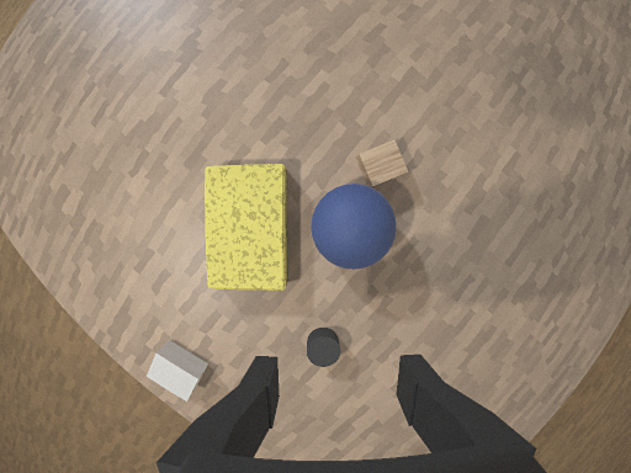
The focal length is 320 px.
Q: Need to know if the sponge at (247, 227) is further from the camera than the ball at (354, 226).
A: Yes.
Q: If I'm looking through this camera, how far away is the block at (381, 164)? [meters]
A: The depth is 0.26 m.
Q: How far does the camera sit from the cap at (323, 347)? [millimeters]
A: It's about 272 mm away.
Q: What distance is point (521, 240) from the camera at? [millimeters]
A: Depth: 288 mm.
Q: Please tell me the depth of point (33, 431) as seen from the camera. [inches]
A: Around 43 in.
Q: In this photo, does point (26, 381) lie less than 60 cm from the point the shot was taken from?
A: No.
